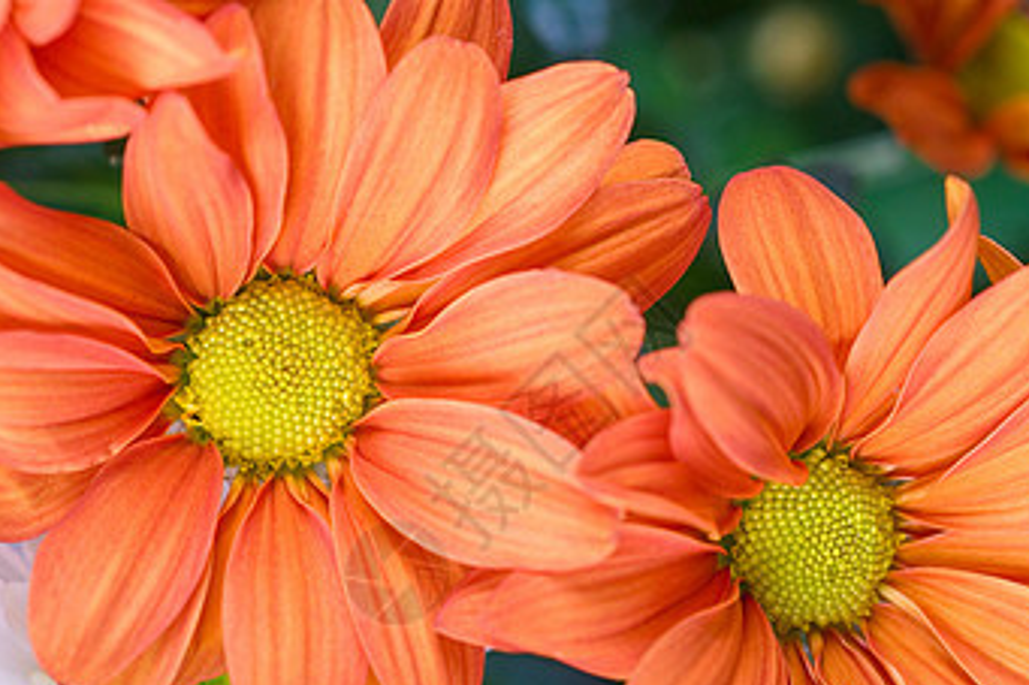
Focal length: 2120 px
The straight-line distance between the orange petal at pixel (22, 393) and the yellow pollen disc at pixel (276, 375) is 2.5 centimetres.
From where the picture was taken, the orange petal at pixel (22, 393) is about 17.2 centimetres away.
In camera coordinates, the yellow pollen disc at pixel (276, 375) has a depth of 18.9 centimetres.
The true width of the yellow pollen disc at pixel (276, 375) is 1.7 centimetres.
